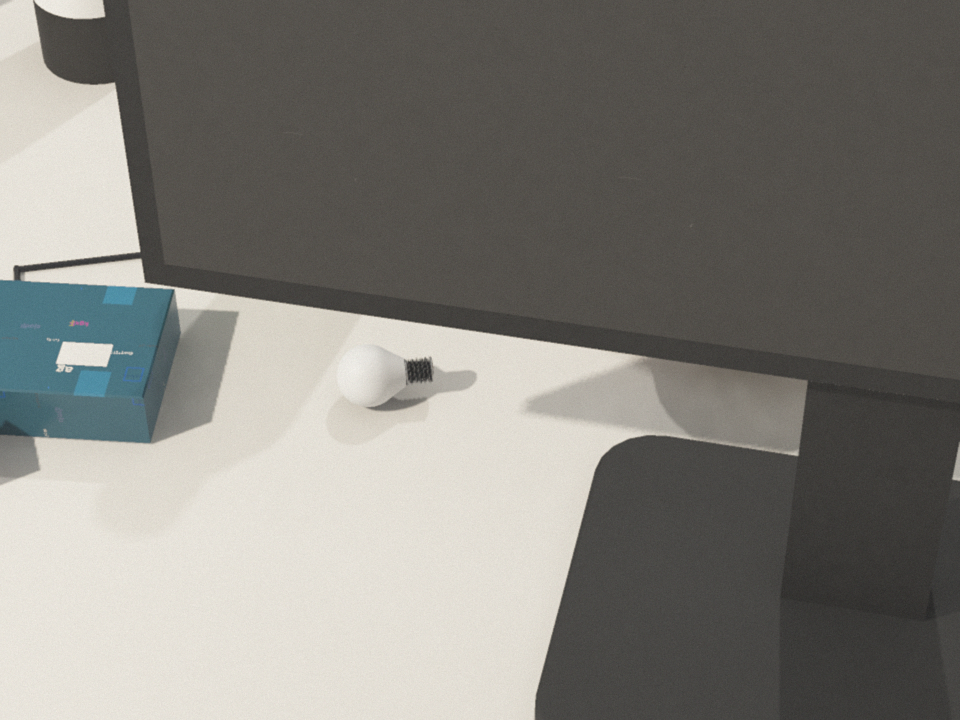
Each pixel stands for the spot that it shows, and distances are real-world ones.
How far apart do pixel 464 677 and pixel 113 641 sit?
0.136 metres

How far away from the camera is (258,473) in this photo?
36.21 inches

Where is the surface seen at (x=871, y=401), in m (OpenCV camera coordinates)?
(0.137, 0.014, 0.776)

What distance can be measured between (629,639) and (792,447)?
0.134 meters

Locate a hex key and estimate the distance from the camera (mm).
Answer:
(72, 263), 1014 mm

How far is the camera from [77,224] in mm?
1038

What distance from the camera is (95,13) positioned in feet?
3.573

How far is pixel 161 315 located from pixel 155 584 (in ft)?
0.429

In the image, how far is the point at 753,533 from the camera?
0.879m

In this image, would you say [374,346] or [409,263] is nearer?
[409,263]

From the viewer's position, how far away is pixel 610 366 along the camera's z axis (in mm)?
965

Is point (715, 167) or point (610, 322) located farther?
point (610, 322)

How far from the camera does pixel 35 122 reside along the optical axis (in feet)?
3.594

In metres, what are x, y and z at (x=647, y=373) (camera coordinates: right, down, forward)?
(0.072, 0.006, 0.961)

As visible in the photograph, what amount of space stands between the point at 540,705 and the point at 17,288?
12.18 inches

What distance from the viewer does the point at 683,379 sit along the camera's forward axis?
958 millimetres

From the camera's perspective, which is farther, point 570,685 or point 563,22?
point 570,685

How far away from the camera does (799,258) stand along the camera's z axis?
72.7 centimetres
